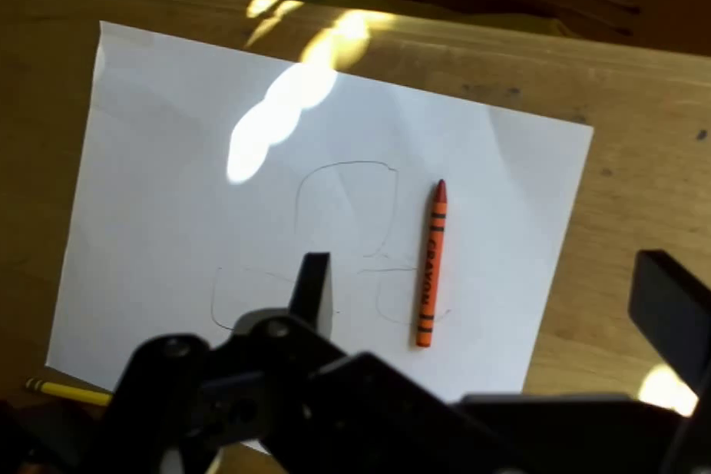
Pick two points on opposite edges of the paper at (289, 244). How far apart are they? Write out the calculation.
Physical size ≈ 27.9 cm
Endpoints: (75, 198), (546, 299)
Size in the image = √((546 - 75)² + (299 - 198)²) = 482 px
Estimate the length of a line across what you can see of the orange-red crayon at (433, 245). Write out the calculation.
Physical size ≈ 8.6 cm
Endpoints: (421, 346), (442, 179)
Size in the image = √((442 - 421)² + (346 - 179)²) = 168 px
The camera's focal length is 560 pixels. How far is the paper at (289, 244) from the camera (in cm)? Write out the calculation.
Distance from the camera = focal length · physical size / size in the image = 560 · 27.9 / 482 = 32.4 cm
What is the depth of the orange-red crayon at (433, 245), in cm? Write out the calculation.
Distance from the camera = focal length · physical size / size in the image = 560 · 8.6 / 168 = 28.7 cm
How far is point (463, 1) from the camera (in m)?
0.567
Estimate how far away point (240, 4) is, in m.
0.314
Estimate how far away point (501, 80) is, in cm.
28.1
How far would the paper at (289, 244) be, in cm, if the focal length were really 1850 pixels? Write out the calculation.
Distance from the camera = focal length · physical size / size in the image = 1850 · 27.9 / 482 = 107.1 cm
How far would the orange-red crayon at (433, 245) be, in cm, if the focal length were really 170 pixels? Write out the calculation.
Distance from the camera = focal length · physical size / size in the image = 170 · 8.6 / 168 = 8.7 cm
